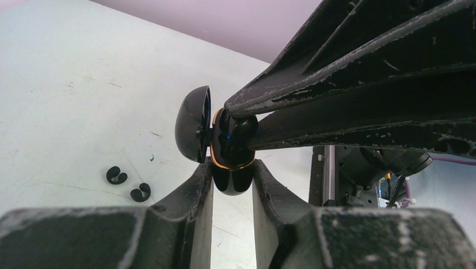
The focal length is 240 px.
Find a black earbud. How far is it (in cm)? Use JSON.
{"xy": [137, 196], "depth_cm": 31.8}
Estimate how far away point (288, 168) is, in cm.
41.3
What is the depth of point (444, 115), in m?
0.07
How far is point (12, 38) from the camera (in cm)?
45.9
